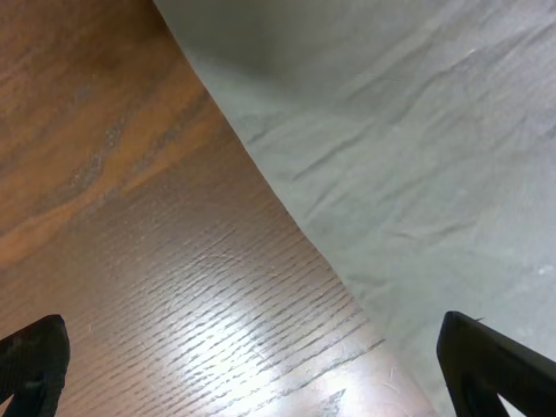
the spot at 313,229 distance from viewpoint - 22cm
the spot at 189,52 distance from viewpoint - 19cm
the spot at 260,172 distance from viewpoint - 21cm
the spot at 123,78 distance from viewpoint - 19cm
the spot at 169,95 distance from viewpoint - 20cm
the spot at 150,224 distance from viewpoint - 21cm
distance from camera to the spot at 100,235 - 21cm
